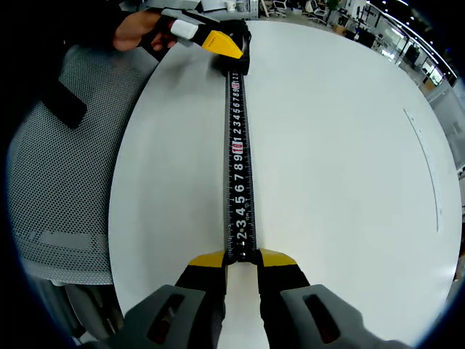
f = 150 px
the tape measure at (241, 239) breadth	0.022 m
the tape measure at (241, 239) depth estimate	0.115 m
